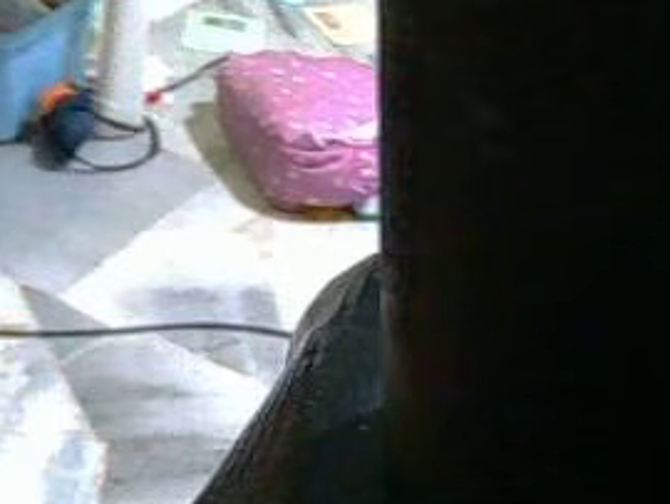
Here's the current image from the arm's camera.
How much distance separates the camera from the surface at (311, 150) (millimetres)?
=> Looks like 1258 millimetres.
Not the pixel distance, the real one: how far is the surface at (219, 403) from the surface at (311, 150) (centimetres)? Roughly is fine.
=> That's roughly 35 centimetres.
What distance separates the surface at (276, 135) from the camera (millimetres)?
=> 1261 millimetres from the camera.
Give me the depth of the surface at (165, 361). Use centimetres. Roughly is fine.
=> 111 centimetres.
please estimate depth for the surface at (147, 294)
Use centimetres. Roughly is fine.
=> Looks like 118 centimetres.
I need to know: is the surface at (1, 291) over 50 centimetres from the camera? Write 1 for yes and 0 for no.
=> 1
